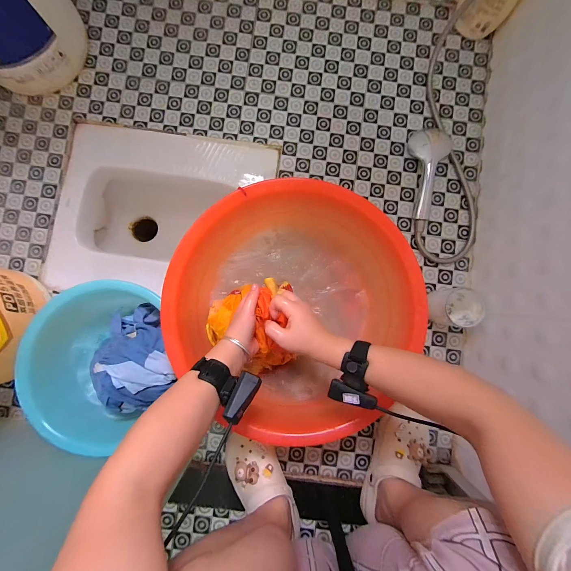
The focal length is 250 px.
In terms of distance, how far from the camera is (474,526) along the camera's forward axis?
236 millimetres

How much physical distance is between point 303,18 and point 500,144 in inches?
21.55

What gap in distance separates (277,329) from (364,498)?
1.376ft

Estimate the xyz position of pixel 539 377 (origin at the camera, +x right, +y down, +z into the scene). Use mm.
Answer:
(399, 144, 394)

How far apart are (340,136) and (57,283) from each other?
28.96 inches

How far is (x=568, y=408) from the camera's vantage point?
352 millimetres

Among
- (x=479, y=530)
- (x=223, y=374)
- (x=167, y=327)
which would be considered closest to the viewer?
(x=479, y=530)

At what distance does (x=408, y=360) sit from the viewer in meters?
0.32

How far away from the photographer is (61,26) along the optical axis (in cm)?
53.5

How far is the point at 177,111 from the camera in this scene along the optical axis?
1.975 ft

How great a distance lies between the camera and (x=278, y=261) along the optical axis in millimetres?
564

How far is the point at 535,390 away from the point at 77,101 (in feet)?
3.62

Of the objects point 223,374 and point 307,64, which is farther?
point 307,64

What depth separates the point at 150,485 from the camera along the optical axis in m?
0.25

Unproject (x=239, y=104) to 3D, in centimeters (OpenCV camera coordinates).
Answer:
(-11.0, -43.4, 60.2)

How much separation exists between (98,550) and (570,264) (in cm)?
64.4

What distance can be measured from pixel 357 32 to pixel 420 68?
0.18 meters

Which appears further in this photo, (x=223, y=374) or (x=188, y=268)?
(x=188, y=268)

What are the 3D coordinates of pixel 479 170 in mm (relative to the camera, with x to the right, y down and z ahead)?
(444, -263, 576)

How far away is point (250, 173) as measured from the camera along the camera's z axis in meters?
0.59

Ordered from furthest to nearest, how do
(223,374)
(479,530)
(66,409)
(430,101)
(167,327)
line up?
(430,101) > (66,409) > (167,327) > (223,374) > (479,530)

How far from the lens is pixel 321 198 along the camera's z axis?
47.8 centimetres

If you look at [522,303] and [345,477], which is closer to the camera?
[522,303]
